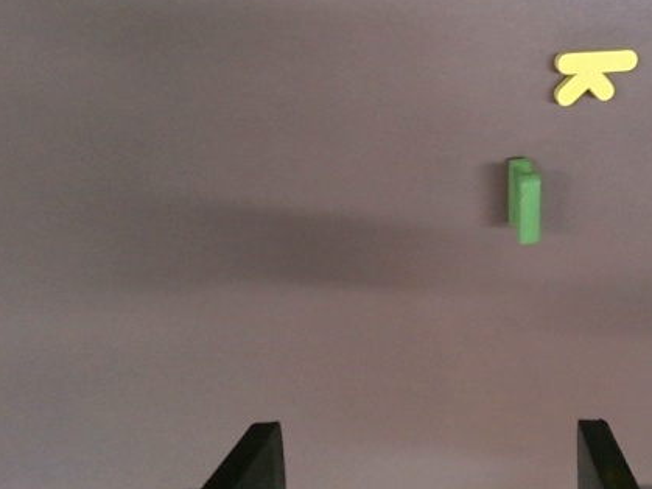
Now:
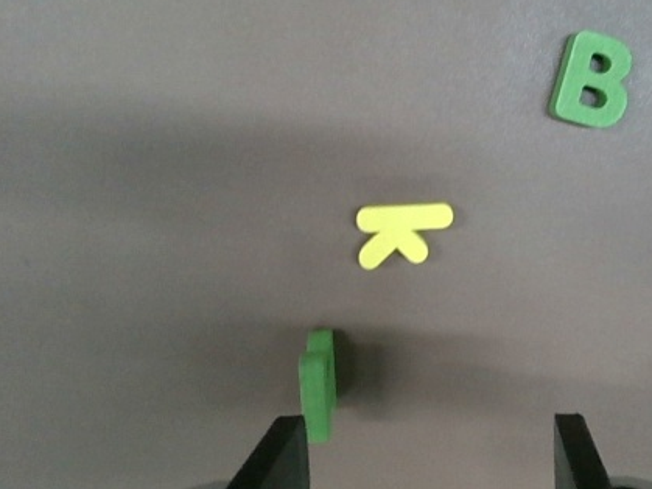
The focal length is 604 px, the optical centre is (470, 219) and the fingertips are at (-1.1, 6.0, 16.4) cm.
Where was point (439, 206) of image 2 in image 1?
[626, 52]
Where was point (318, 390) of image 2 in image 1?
[534, 202]
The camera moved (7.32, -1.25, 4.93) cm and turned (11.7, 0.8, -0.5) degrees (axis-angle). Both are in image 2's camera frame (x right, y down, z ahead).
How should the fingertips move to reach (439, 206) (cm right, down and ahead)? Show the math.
In image 1: (626, 52)
Lens distortion: small
Corrected for the turn = (626, 52) rotated by (-11.7, -0.8, 0.5) degrees = (613, 181)
Parallax in x = 613 - 439 = 174 px
Pixels from centre = 613 - 470 = 143 px
Depth = (focal length * move right - pixels from centre * move ahead) / parallax = (604 * 7.32 - 143 * 4.93) / 174 = (4421.28 - 704.99) / 174 = 3716.29 / 174 = 21.4 cm
Right of the camera = (x - centre x) * depth / focal length = (439 - 470) * 21.4 / 604 = -1.1 cm
Down from the camera = (y - centre y) * depth / focal length = (206 - 219) * 21.4 / 604 = -0.5 cm
From the fingertips = (right, down, depth) - fingertips = (-1.1, -0.5, 21.4) - (-1.1, 6.0, 16.4) = (0.0, -6.5, 5.0) cm
Between the fingers? no
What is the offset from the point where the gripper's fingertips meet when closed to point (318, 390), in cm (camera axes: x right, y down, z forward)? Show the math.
In image 1: (534, 202)
Lens distortion: small
Corrected for the turn = (534, 202) rotated by (-11.7, -0.8, 0.5) degrees = (526, 327)
Parallax in x = 526 - 318 = 208 px
Pixels from centre = 526 - 470 = 56 px
Depth = (focal length * move right - pixels from centre * move ahead) / parallax = (604 * 7.32 - 56 * 4.93) / 208 = (4421.28 - 276.08) / 208 = 4145.2 / 208 = 19.9 cm
Right of the camera = (x - centre x) * depth / focal length = (318 - 470) * 19.9 / 604 = -5.0 cm
Down from the camera = (y - centre y) * depth / focal length = (390 - 219) * 19.9 / 604 = 5.6 cm
From the fingertips = (right, down, depth) - fingertips = (-5.0, 5.6, 19.9) - (-1.1, 6.0, 16.4) = (-3.9, -0.4, 3.5) cm
Between the fingers? no
